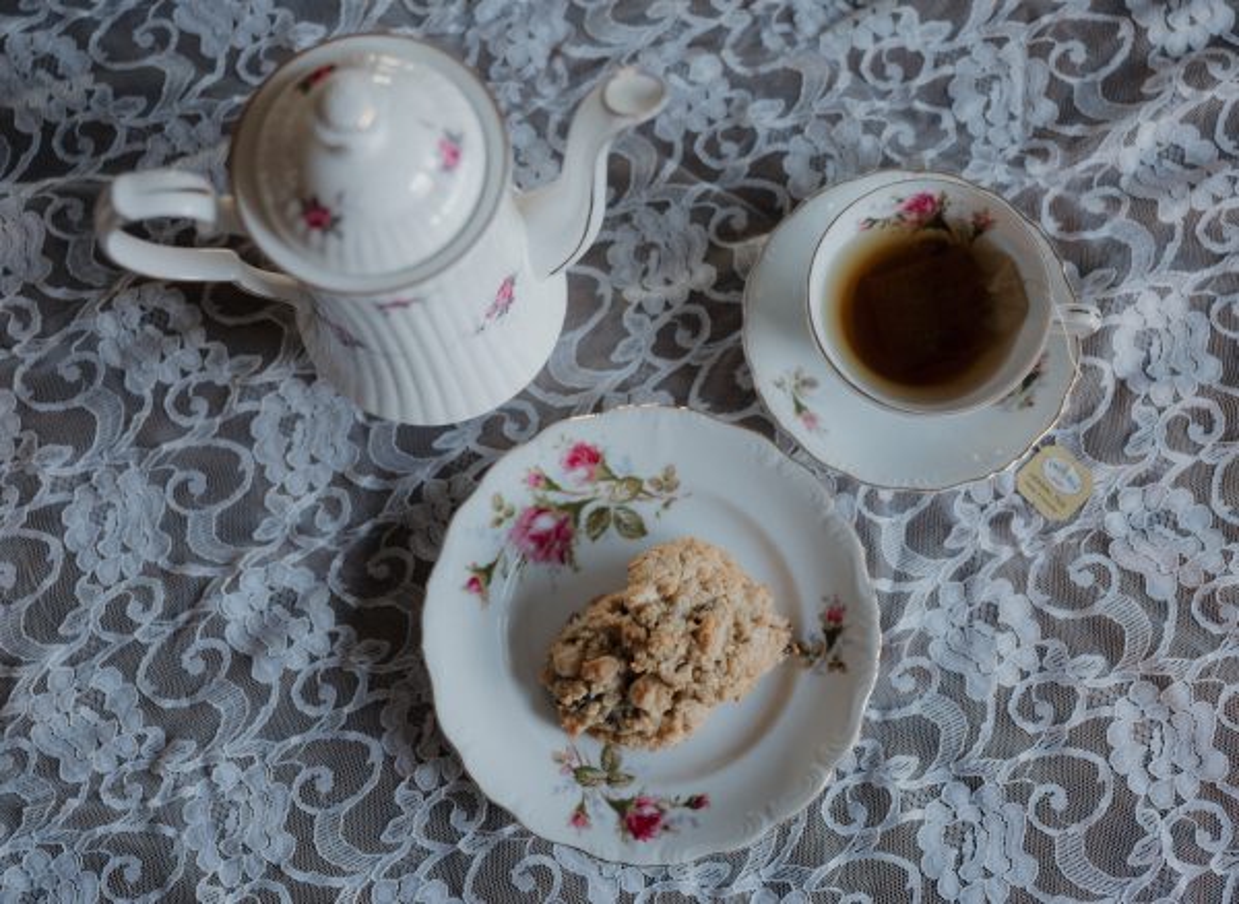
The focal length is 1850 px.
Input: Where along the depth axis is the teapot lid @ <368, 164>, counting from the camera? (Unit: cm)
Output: 62.0 centimeters
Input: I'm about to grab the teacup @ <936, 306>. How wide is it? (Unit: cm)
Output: 9.6 centimeters
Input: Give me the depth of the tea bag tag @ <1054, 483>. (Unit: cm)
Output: 78.3 centimeters
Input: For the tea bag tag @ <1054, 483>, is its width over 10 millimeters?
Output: yes
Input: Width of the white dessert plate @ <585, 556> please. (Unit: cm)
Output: 18.7 centimeters
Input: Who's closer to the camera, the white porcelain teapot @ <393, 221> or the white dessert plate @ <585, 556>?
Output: the white porcelain teapot
